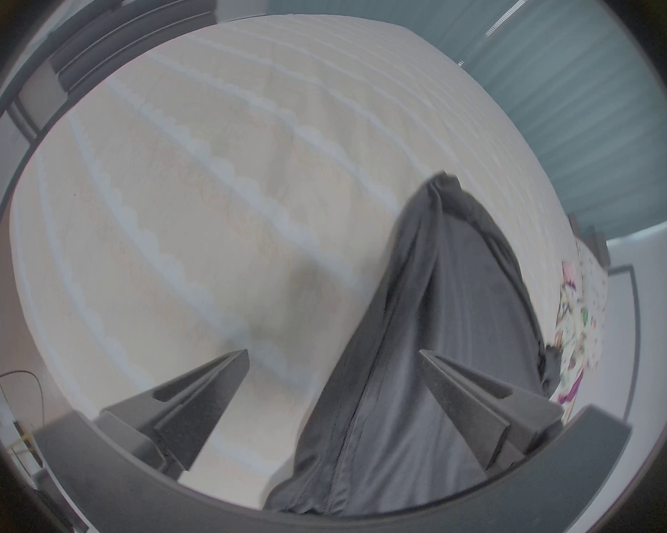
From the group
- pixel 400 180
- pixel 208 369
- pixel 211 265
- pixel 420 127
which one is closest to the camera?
pixel 208 369

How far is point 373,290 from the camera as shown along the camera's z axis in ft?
0.45

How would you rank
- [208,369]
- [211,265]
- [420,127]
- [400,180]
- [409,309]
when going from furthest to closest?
1. [420,127]
2. [400,180]
3. [409,309]
4. [211,265]
5. [208,369]

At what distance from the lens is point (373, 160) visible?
0.518 ft

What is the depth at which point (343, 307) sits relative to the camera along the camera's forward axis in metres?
0.13

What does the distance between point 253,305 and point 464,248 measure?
0.680 feet

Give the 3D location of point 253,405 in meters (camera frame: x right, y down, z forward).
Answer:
(-0.052, 0.092, 0.100)

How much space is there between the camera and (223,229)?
0.11 metres

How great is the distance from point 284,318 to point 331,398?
65 mm

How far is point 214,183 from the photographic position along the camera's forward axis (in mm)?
115

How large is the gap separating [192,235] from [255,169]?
0.218ft

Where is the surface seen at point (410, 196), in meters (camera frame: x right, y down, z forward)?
(0.073, -0.067, 0.164)

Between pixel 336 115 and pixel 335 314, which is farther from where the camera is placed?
pixel 336 115

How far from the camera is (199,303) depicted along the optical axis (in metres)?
0.10

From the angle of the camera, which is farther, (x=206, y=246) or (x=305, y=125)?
(x=305, y=125)

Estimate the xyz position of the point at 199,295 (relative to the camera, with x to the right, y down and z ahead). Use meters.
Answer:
(-0.085, 0.019, 0.102)

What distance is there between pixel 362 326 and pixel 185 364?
0.404 feet

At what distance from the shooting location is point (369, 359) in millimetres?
122

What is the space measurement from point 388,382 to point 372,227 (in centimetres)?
12.3

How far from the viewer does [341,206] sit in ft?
0.46

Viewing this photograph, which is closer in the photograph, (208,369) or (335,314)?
(208,369)

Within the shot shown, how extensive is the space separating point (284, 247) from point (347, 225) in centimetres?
5.0

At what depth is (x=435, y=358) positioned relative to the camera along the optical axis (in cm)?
7.7
